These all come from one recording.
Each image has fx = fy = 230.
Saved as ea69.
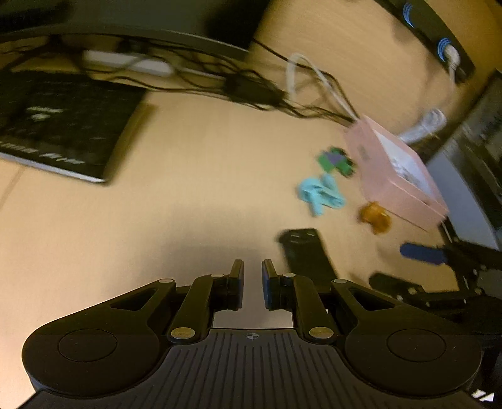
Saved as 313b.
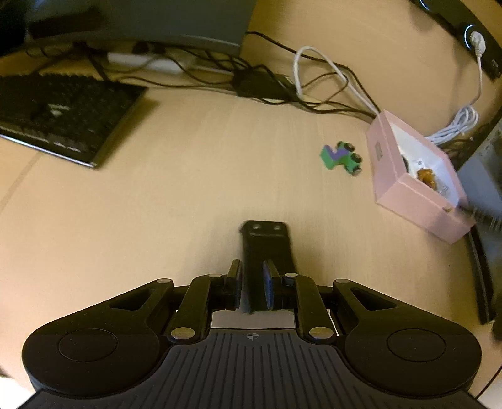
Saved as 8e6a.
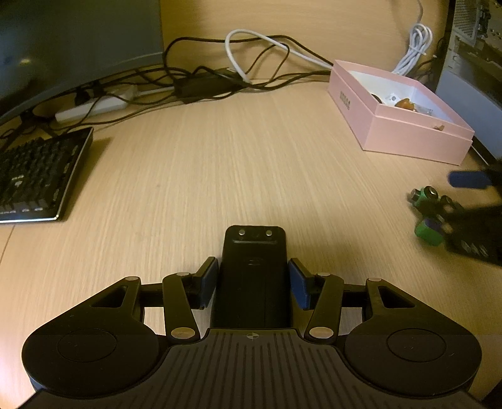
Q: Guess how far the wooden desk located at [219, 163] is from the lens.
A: roughly 25.9 cm
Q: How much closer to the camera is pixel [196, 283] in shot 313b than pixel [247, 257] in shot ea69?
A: 11.5 cm
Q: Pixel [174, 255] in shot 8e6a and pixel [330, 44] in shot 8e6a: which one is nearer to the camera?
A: pixel [174, 255] in shot 8e6a
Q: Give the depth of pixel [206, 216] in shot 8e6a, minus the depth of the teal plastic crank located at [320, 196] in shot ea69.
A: -8.0 cm
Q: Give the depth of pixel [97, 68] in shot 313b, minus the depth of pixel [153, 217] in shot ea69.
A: 13.7 cm
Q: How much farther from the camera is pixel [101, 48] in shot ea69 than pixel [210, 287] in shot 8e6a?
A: 18.1 cm
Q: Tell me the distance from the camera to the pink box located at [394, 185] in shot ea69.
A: roughly 32.5 cm
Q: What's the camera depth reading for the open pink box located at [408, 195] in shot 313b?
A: roughly 28.2 cm
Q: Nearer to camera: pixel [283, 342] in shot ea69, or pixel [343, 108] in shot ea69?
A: pixel [283, 342] in shot ea69
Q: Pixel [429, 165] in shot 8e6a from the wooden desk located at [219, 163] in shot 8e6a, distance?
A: roughly 29.3 cm
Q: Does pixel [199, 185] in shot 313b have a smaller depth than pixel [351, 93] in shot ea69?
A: yep
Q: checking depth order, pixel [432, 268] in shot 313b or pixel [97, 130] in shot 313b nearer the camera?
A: pixel [97, 130] in shot 313b
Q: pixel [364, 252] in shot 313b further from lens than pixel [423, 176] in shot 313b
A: nope
